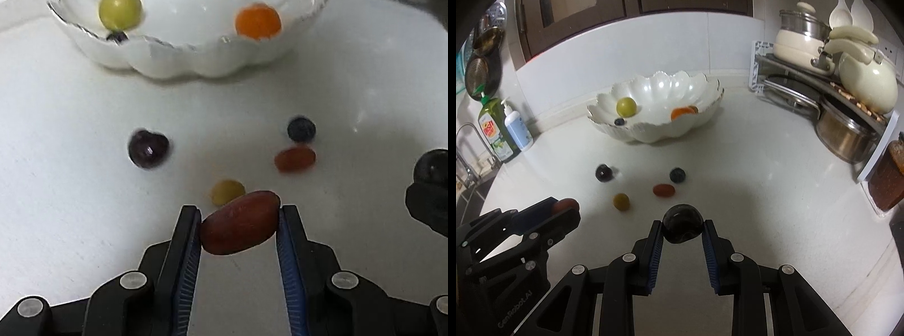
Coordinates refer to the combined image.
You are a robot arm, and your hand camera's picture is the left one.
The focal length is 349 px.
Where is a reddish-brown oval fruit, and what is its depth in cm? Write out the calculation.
Position in the image: (241, 222)
Edges: (231, 199), (251, 248)
Apparent span = sqrt((251 - 231)^2 + (248 - 199)^2) = 53 px
True span ≈ 1.8 cm
Depth = focal length * true span / apparent span = 349 * 1.8 / 53 = 11.9 cm
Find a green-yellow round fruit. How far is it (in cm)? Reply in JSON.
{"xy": [119, 6], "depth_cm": 33.2}
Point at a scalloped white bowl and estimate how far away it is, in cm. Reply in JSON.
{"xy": [189, 60], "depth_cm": 25.6}
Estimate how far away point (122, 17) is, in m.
0.34
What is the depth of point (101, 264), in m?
0.19
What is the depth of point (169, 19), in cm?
37.7
